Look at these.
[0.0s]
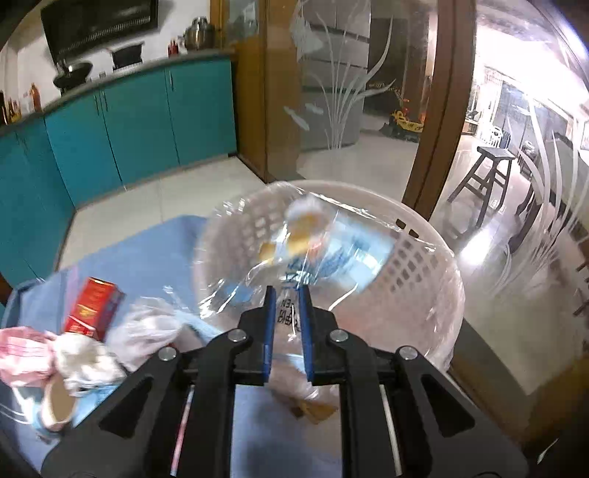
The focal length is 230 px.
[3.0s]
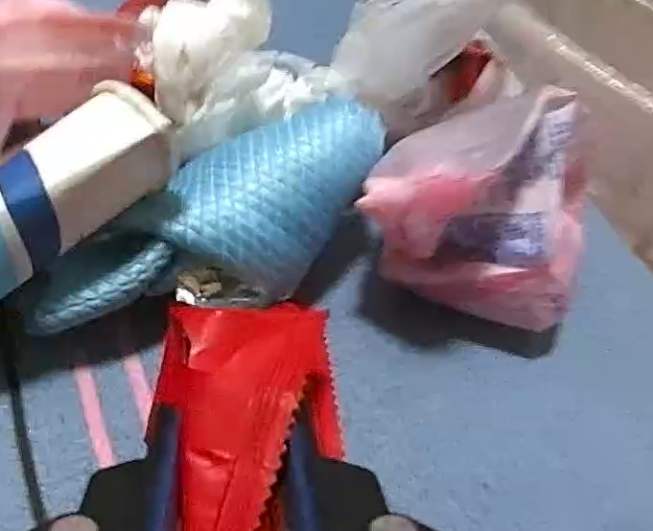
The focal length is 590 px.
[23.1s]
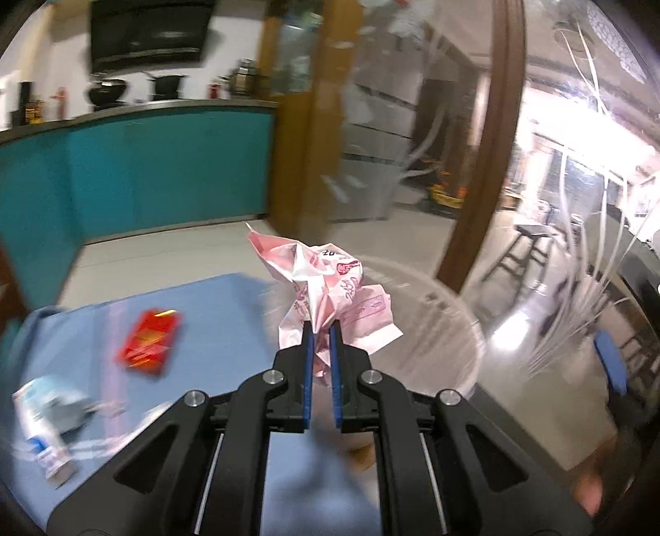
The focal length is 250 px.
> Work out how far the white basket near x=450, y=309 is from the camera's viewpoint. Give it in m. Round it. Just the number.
0.36
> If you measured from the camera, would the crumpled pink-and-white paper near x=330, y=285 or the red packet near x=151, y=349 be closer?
crumpled pink-and-white paper
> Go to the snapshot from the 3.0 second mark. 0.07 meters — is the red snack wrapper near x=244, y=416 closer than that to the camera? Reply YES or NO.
NO
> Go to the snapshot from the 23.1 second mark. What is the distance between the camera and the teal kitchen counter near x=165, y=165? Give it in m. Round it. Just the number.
1.15
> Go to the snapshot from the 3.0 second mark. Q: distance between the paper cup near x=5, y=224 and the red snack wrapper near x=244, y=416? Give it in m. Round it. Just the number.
0.07
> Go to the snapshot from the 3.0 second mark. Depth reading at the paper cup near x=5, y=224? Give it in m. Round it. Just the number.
0.11
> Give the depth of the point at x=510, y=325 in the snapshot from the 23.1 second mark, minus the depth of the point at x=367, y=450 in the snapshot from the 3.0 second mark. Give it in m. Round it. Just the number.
0.33
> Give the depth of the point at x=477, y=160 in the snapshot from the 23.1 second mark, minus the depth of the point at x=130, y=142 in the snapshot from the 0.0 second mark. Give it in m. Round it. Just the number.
-0.59
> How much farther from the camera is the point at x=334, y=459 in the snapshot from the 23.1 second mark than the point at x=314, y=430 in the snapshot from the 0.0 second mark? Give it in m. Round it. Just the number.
0.04
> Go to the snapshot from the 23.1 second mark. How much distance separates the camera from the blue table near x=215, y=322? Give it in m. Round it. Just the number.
0.31
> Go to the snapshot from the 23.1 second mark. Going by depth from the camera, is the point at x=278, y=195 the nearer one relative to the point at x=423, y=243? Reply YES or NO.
NO
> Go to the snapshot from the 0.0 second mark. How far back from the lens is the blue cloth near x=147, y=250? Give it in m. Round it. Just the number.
0.28
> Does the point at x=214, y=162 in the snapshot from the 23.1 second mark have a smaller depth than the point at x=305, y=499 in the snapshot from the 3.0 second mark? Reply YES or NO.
NO
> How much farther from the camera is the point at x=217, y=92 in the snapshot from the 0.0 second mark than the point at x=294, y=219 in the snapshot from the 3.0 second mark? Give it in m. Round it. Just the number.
1.01
